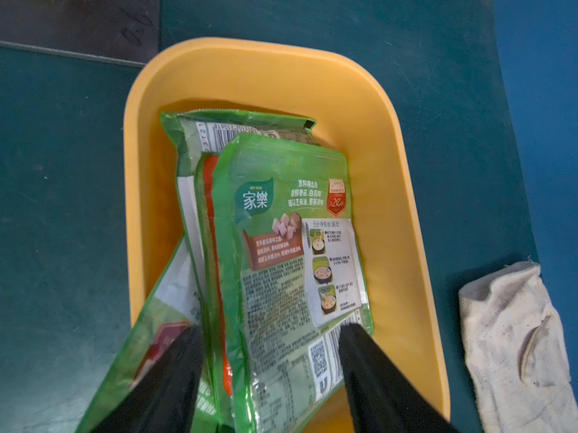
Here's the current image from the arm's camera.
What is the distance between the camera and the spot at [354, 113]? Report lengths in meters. 0.184m
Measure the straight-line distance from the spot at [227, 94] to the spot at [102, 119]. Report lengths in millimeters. 89mm
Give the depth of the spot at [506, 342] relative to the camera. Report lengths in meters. 0.273m
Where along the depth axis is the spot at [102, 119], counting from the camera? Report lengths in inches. 6.1in
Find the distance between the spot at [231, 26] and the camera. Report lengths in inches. 7.8in
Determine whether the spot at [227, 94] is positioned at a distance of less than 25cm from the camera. yes
